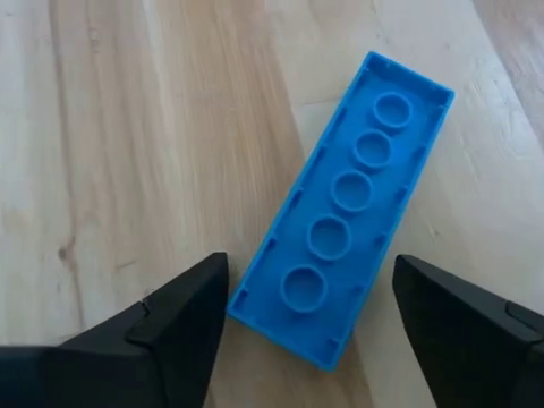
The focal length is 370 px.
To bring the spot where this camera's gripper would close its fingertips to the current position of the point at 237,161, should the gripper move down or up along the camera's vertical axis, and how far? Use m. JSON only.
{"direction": "up", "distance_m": 0.033}

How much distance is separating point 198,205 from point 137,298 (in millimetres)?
30

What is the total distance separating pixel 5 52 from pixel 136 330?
4.05 inches

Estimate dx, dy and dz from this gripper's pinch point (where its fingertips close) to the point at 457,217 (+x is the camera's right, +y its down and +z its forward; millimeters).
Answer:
(45, -16, 4)

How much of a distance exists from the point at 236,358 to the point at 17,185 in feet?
0.25

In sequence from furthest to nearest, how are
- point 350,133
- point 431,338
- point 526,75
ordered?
point 526,75, point 350,133, point 431,338

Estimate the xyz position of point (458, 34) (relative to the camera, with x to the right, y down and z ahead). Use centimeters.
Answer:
(6.8, -6.2, 13.1)

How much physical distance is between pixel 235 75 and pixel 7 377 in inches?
4.03

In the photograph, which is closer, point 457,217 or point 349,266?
point 349,266

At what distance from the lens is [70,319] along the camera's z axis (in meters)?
0.10

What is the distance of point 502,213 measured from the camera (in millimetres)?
115

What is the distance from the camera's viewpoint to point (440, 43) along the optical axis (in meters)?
0.13

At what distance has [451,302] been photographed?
75 millimetres

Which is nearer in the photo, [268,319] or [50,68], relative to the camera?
[268,319]

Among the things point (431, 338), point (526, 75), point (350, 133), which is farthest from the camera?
point (526, 75)

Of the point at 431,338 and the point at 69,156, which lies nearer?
the point at 431,338

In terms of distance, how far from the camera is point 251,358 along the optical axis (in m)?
0.10

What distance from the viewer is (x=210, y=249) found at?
0.10 m

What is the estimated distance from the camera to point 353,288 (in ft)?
0.30

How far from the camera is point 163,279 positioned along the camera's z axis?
0.10m

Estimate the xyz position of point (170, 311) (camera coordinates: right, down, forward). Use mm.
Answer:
(-19, 20, 70)

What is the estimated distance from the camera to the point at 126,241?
4.04 inches

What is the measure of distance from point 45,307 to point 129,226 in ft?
0.10

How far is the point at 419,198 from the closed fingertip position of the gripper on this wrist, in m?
0.04

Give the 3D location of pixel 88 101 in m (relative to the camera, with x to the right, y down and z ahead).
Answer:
(-0.055, -0.031, 0.112)

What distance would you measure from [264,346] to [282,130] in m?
0.06

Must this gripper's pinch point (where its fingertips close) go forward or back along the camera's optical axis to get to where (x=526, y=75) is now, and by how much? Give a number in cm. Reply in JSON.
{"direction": "forward", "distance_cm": 2.1}
